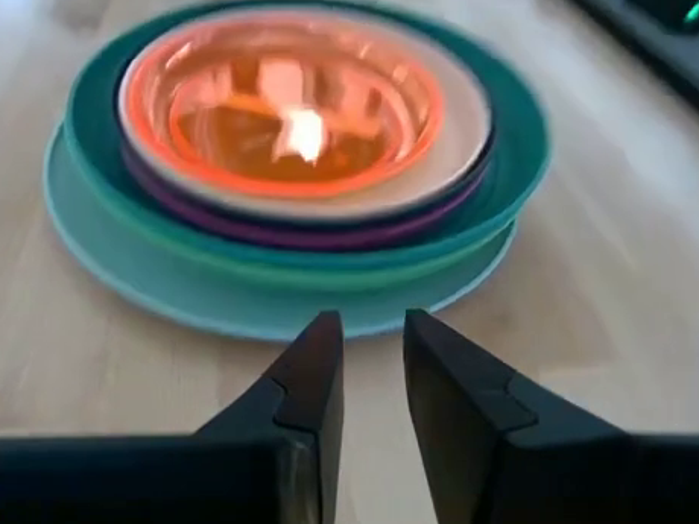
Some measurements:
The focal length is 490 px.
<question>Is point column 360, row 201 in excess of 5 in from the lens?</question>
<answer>Yes</answer>
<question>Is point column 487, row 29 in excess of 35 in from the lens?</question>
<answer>No</answer>
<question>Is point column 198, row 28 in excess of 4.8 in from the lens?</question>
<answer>Yes</answer>
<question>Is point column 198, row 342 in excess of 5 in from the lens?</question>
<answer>Yes</answer>
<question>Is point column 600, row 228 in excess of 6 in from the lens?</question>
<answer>Yes</answer>
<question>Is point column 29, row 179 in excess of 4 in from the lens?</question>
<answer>Yes</answer>
